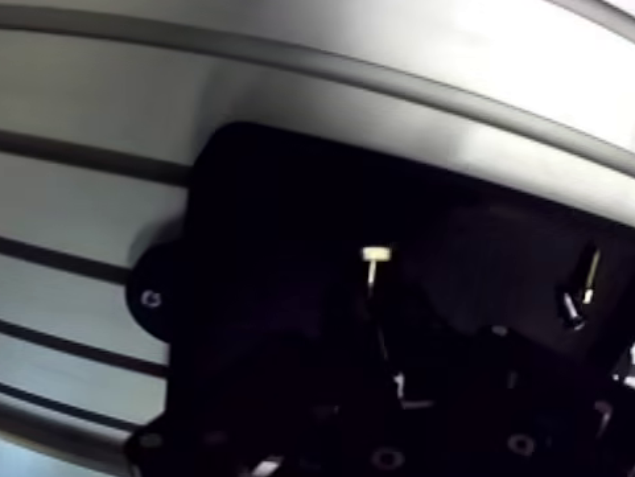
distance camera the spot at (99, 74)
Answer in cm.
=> It's about 15.9 centimeters away.
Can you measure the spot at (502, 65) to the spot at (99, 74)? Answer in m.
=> Somewhere around 0.139 meters.
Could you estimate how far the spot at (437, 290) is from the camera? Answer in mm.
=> The camera is 196 millimeters from the spot at (437, 290).
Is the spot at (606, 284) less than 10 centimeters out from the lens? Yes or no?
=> no
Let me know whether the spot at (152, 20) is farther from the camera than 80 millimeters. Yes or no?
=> yes
